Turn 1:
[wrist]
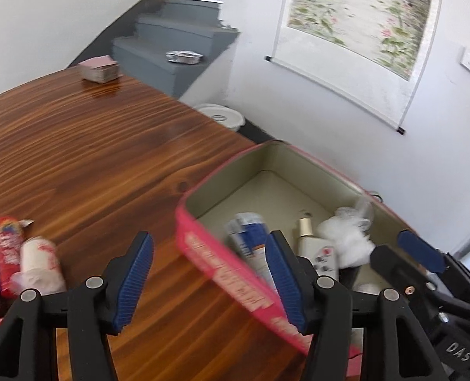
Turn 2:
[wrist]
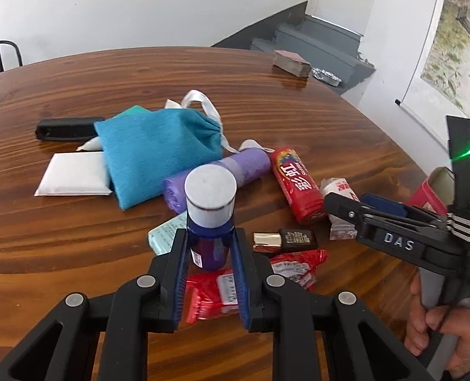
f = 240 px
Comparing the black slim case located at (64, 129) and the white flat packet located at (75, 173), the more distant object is the black slim case.
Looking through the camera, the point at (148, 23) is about 1.323m away.
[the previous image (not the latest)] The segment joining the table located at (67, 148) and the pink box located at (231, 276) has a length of 0.303m.
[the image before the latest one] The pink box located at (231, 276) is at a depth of 0.189m.
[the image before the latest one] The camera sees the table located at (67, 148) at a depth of 0.296m.
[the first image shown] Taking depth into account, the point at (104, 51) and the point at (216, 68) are 0.994m apart.
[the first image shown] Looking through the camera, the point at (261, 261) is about 0.209m away.
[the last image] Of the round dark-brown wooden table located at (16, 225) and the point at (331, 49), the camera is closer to the round dark-brown wooden table located at (16, 225).
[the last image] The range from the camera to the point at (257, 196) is 0.245m.
